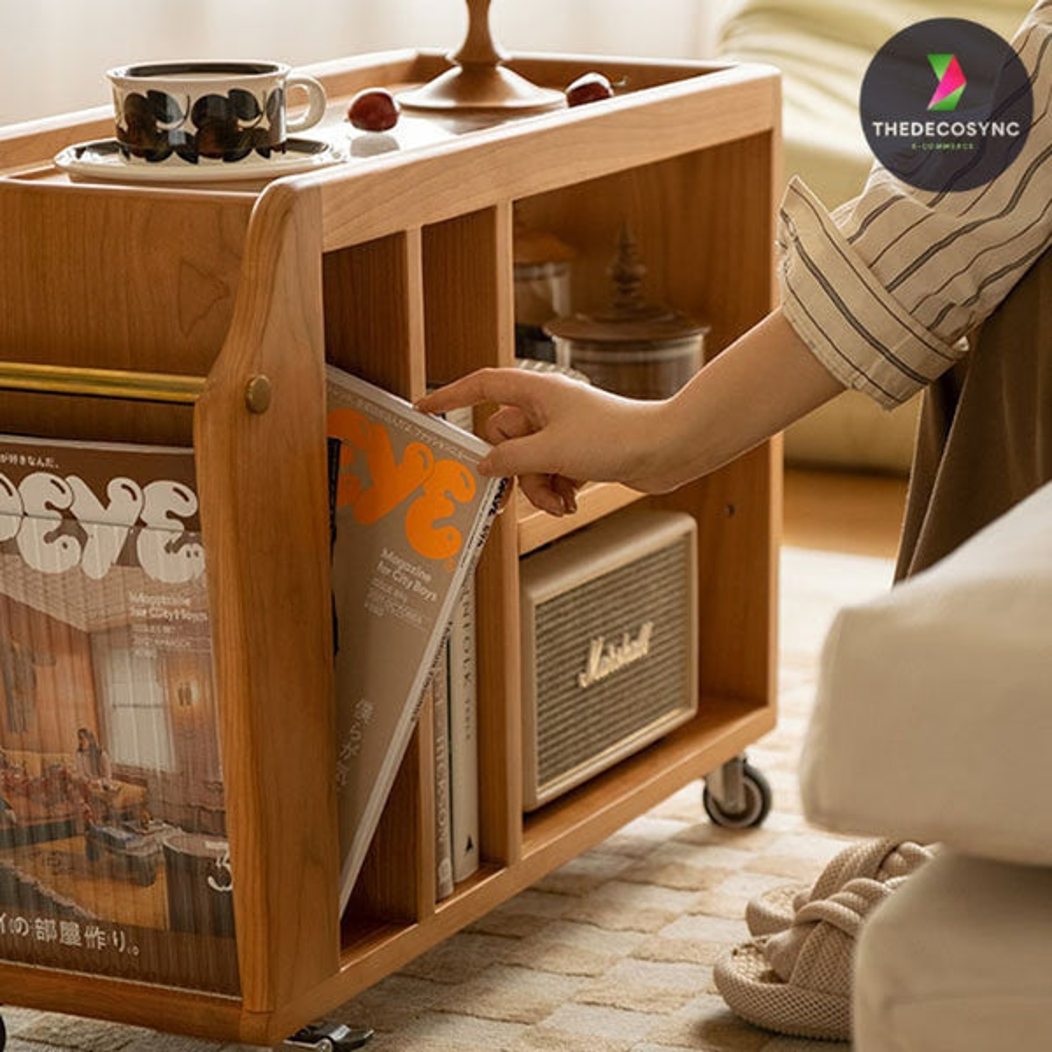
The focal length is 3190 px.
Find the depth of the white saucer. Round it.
Around 1.8m.
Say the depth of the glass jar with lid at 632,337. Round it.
Around 2.2m.
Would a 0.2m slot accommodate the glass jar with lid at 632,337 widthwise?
Yes.
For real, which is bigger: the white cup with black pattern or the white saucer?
The white saucer.
